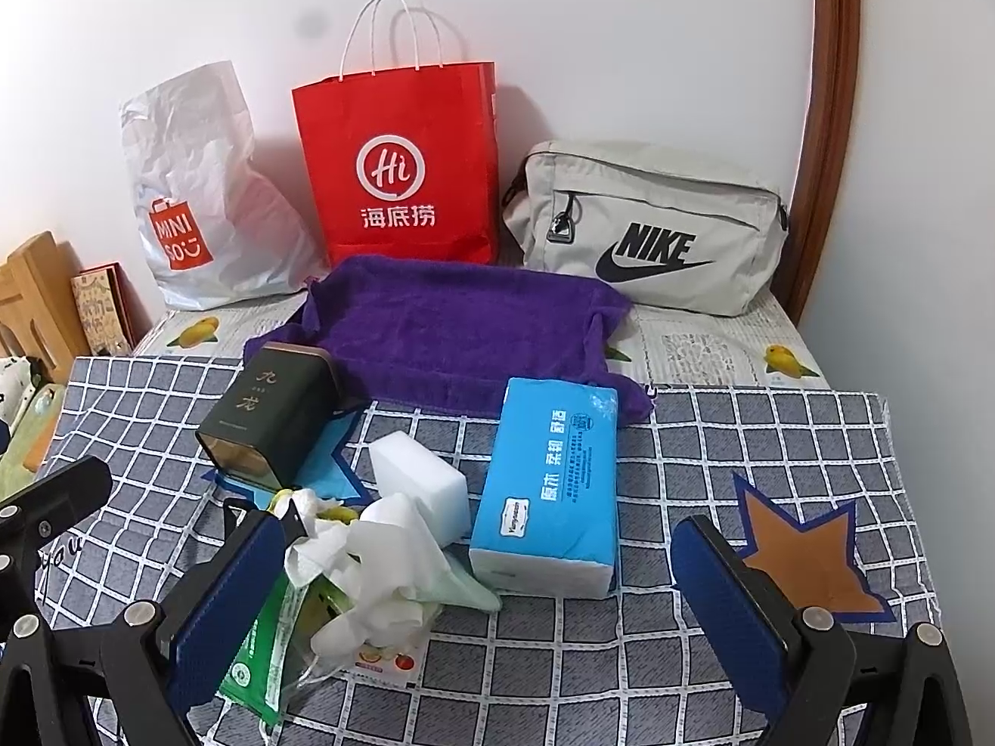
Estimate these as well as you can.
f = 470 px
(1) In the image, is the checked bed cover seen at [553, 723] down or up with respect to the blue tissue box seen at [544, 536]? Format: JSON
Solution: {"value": "down"}
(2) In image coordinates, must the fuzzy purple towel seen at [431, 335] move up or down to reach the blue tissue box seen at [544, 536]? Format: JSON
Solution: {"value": "down"}
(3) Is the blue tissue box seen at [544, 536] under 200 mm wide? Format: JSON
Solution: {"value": true}
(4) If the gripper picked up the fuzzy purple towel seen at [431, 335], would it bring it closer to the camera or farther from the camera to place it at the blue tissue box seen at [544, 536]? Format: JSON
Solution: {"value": "closer"}
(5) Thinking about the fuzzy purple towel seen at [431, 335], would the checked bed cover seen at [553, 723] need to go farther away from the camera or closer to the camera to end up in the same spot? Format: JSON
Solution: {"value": "farther"}
